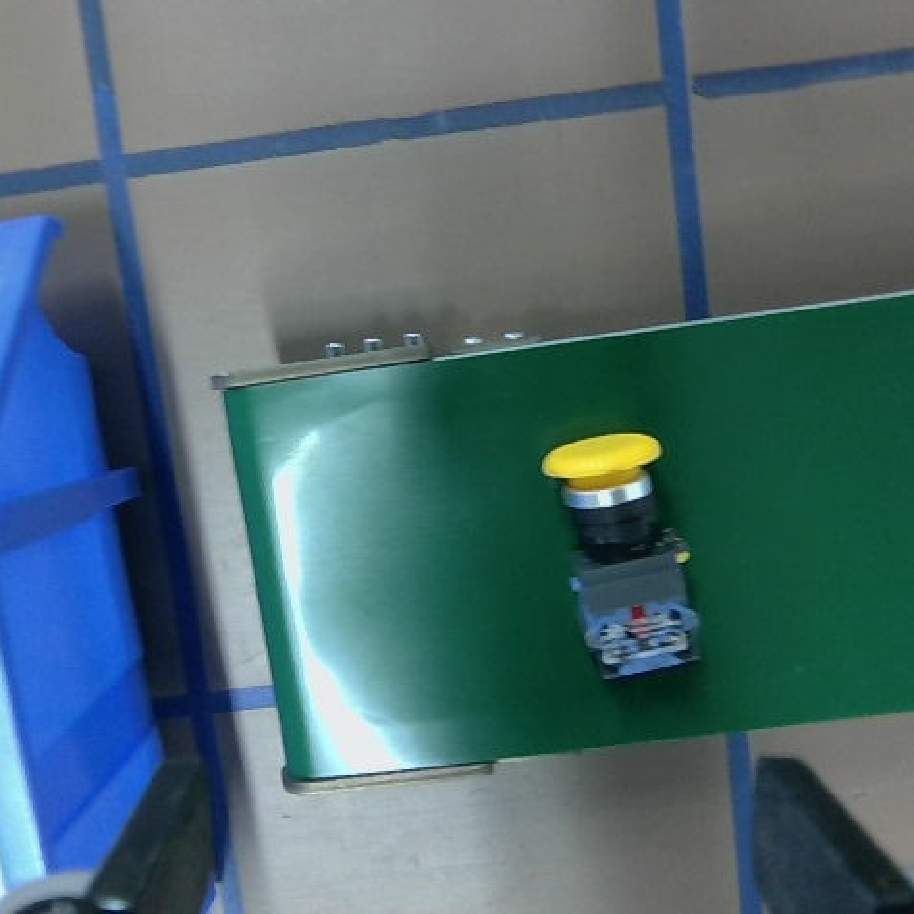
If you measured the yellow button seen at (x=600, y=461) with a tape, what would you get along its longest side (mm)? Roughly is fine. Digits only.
41

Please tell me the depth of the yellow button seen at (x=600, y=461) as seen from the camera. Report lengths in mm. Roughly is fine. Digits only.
301

